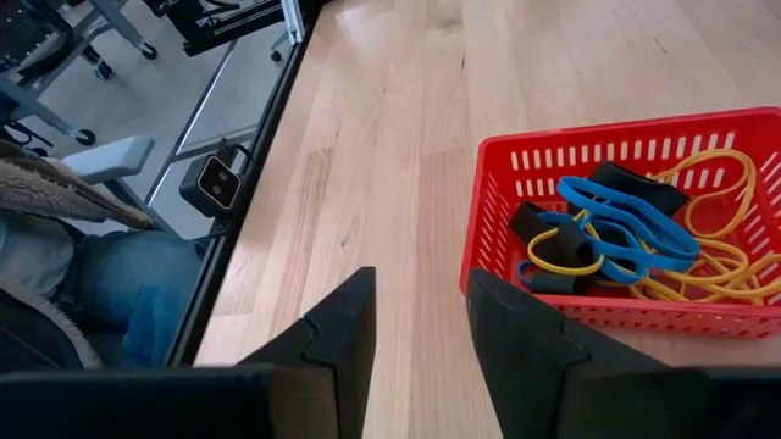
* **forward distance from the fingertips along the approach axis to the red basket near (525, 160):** 16cm
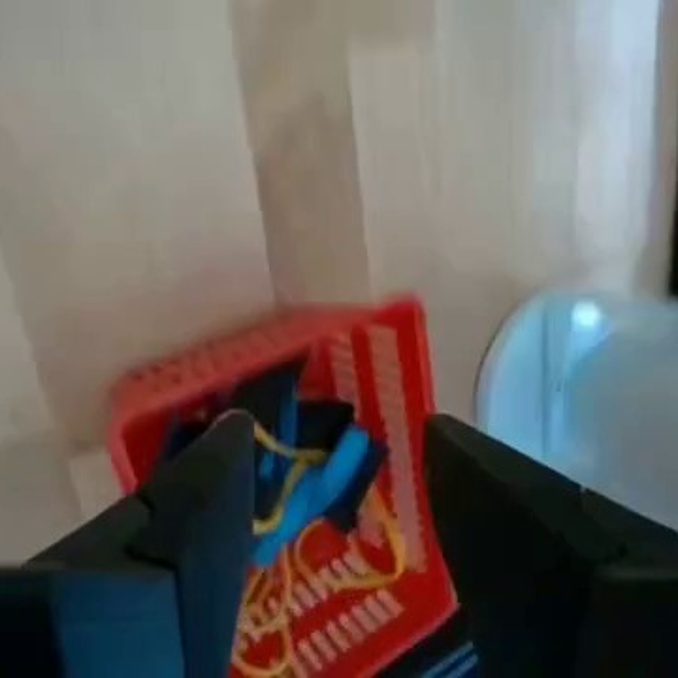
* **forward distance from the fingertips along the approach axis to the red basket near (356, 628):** 11cm
